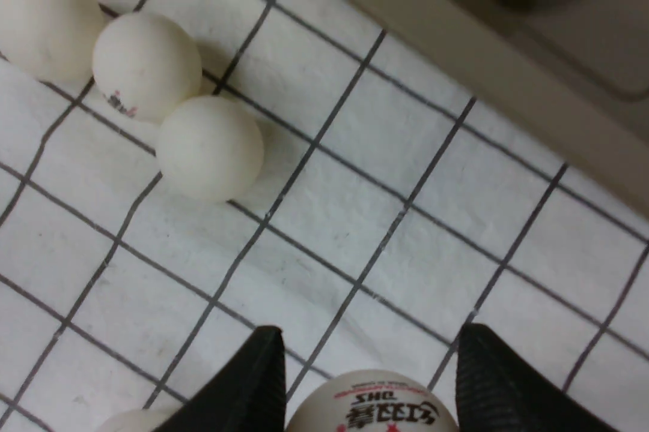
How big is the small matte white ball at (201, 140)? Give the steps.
True span: about 3.9 cm
Edge pixels: (173, 112), (249, 188)
Span in pixels = sqrt((249 - 173)^2 + (188 - 112)^2) = 107 px
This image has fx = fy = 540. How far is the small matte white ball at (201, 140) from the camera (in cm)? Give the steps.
Depth = focal length * true span / span in pixels = 540 * 3.9 / 107 = 19.7 cm
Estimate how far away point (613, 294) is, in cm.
23.0
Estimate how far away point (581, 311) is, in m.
0.230
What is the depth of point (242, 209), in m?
0.231
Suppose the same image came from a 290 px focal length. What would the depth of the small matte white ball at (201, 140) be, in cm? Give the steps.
Depth = focal length * true span / span in pixels = 290 * 3.9 / 107 = 10.6 cm
